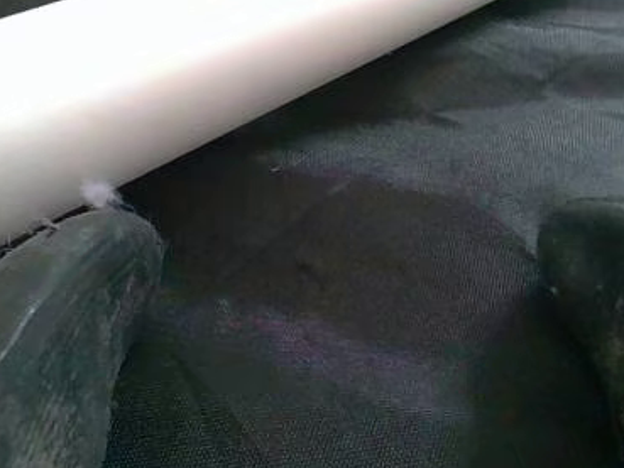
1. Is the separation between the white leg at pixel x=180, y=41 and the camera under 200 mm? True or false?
true
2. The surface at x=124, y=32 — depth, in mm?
roughly 108 mm
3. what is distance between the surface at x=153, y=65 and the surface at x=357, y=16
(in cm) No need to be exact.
roughly 4 cm
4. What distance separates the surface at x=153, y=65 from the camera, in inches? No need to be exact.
roughly 4 in
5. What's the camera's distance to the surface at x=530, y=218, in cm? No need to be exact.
roughly 12 cm
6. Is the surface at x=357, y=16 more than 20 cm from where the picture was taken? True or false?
false
